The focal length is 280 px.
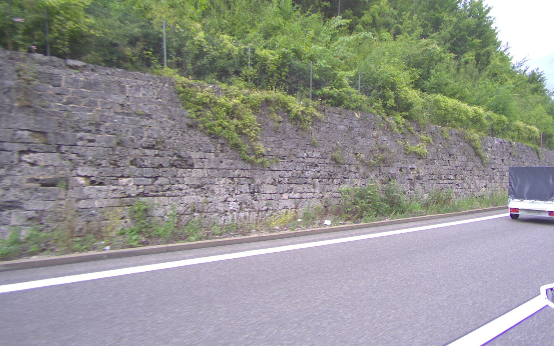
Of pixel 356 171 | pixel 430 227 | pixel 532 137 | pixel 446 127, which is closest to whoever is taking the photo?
pixel 430 227

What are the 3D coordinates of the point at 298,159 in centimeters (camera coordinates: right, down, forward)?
(61, -48, 885)

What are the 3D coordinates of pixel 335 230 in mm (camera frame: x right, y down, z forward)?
(1519, 1438, 7633)

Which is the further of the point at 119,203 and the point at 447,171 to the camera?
the point at 447,171

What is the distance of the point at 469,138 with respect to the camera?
15613mm

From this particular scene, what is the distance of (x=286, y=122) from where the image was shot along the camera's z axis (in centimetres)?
900

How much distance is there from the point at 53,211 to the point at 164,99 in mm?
3335

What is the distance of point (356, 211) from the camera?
913cm

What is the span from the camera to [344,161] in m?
9.95

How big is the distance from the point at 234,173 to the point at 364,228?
3895 millimetres

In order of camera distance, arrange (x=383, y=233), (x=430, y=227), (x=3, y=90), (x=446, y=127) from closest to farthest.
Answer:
(x=3, y=90) < (x=383, y=233) < (x=430, y=227) < (x=446, y=127)

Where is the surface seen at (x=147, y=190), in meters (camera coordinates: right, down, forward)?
(-3.00, 0.34, 6.48)

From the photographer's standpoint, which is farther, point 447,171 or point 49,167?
point 447,171

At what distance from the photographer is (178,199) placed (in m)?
6.68

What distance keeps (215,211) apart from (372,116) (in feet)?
24.6

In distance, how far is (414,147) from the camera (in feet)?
40.5

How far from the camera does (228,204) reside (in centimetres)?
734

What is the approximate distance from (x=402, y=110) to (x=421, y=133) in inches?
52.9

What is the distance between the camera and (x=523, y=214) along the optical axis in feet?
28.7

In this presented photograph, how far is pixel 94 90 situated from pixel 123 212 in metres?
2.77

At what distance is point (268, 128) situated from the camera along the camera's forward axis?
8552 mm

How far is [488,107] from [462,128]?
591cm

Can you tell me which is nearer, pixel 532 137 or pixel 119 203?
pixel 119 203
